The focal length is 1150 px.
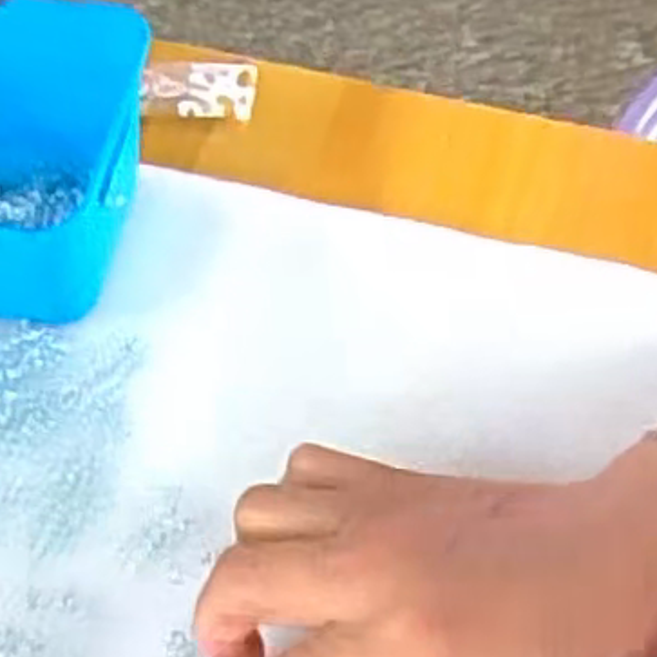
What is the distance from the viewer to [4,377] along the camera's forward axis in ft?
1.338

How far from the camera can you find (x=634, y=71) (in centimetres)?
119.0

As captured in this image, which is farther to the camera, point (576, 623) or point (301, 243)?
point (301, 243)

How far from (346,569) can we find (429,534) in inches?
1.04

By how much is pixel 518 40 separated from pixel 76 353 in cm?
89.6

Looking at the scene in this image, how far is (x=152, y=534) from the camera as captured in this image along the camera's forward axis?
0.375 meters

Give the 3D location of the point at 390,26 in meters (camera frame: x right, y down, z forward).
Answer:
(0.063, -0.302, 1.234)

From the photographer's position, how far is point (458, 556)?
0.305 meters

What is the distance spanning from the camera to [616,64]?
3.928 feet

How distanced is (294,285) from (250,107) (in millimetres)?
108

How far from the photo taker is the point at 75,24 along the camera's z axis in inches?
16.98

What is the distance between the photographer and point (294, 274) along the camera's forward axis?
1.412ft

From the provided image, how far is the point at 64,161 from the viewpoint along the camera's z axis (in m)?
0.456

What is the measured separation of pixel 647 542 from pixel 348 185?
237mm

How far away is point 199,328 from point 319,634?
143 millimetres

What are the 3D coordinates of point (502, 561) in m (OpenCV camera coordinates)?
(0.047, 0.062, 0.303)

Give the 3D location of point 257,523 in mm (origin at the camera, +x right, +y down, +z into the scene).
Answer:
(-20, 55, 318)

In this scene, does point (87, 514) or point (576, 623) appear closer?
point (576, 623)

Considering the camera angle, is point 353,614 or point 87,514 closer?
point 353,614

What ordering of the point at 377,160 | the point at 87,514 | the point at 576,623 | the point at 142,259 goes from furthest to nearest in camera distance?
1. the point at 377,160
2. the point at 142,259
3. the point at 87,514
4. the point at 576,623

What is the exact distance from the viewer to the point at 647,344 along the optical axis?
0.420 metres

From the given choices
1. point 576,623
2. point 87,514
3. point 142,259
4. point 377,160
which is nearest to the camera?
point 576,623

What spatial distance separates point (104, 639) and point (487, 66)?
945 millimetres
